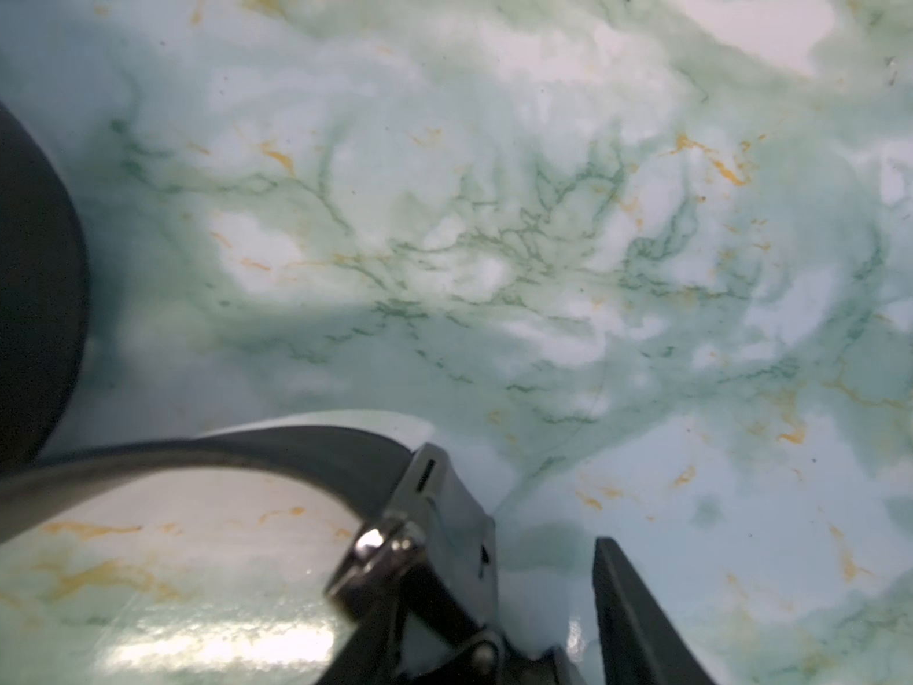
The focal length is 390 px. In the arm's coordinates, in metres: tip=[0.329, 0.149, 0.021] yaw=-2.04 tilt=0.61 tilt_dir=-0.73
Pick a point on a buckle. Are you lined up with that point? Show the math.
Buckle: pixel (408, 559)
Spot straight below the gripper: (499, 546)
Gap right in the image ~ -0.022 m
Gap up in the image ~ 0.013 m (as if seen from straight overhead; perspective puts the point's pixel below the landing spot)
Image right, in the arm's axes = (cos(yaw), sin(yaw)) = (cos(-2.04), sin(-2.04)) = (-0.452, -0.892)
Image up, in the arm's axes = (-sin(yaw), cos(yaw)) = (0.892, -0.452)
Move = gap right * image right + gap up * image up = -0.022 * (-0.452, -0.892) + 0.013 * (0.892, -0.452) = (0.022, 0.014) m
New position = tip + move = (0.329, 0.149) + (0.022, 0.014) = (0.351, 0.163) m
Distance to move = sqrt(0.022**2 + 0.014**2) = 0.026 m
Lined up (within 0.02 m)? 0.026 >= 0.02, so no
